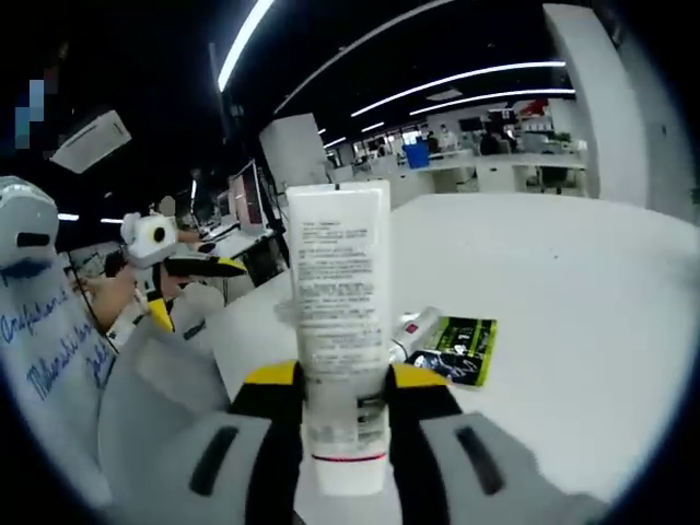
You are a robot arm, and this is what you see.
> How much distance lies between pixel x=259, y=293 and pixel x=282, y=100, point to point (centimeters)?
Looks like 419.7cm.
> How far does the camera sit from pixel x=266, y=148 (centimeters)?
Roughly 420.2cm from the viewpoint.
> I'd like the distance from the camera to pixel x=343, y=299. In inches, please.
Approximately 3.8in.
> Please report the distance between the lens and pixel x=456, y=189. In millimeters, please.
3051mm from the camera.
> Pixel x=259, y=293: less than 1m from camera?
Yes.
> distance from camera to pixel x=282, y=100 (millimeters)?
Roughly 3348mm.
